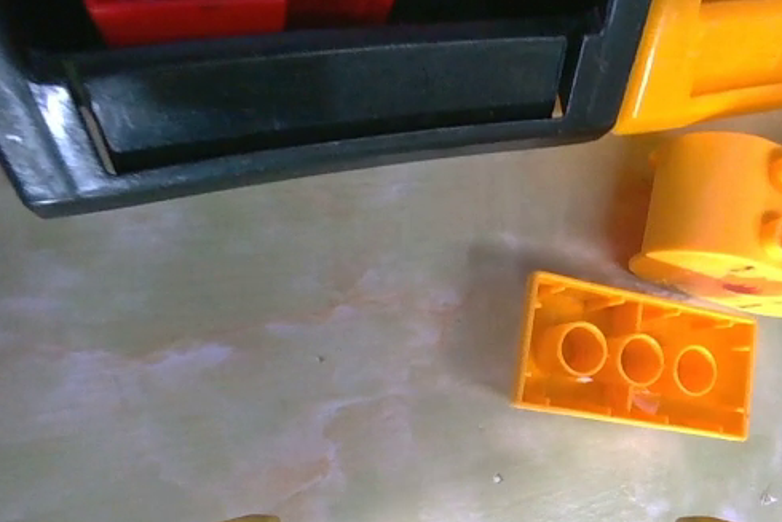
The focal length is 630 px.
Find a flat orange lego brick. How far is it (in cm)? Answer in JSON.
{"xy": [635, 358], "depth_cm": 15.8}
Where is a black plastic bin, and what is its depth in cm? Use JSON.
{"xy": [326, 98], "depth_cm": 11.7}
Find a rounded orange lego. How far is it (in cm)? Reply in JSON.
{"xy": [752, 222], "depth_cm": 14.6}
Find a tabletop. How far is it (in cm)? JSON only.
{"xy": [278, 411], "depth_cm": 14.7}
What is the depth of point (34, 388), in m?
0.132
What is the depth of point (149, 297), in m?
0.140
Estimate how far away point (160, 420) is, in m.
0.139
